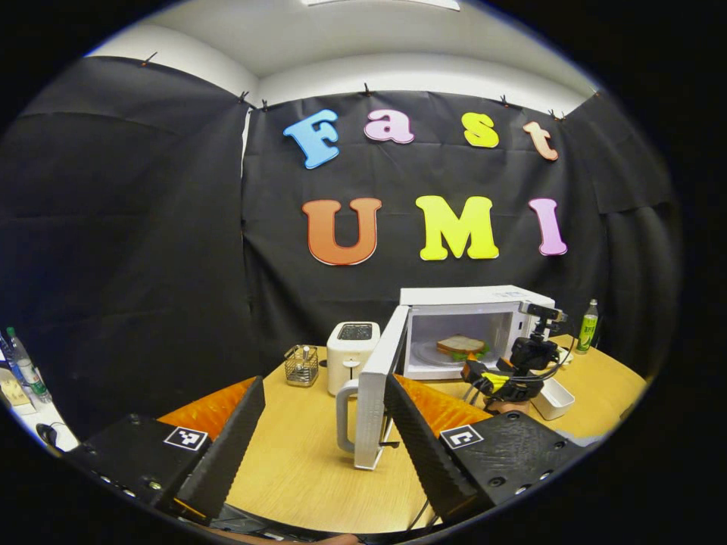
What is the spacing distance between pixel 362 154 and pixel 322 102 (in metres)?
0.43

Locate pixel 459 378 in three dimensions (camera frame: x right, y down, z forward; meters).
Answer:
(0.275, 0.326, 0.574)

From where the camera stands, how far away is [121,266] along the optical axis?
1.476ft

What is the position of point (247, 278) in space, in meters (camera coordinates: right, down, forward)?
(-0.486, 0.030, 0.934)

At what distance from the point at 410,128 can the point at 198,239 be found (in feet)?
3.48

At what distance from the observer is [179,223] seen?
25.15 inches

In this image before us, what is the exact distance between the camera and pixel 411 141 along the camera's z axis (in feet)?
3.12

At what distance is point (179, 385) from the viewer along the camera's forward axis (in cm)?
57.9

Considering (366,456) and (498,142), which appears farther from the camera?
(498,142)

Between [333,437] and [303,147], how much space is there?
1.20 m

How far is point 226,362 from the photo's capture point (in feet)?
2.57

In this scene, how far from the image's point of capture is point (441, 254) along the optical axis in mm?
961

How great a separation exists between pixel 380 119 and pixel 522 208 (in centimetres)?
80.2

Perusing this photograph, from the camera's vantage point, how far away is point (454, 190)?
0.95 m

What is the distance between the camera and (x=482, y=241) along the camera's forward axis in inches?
37.04

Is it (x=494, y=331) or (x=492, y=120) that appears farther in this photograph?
(x=492, y=120)

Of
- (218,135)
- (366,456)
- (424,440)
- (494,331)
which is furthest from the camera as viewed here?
(218,135)
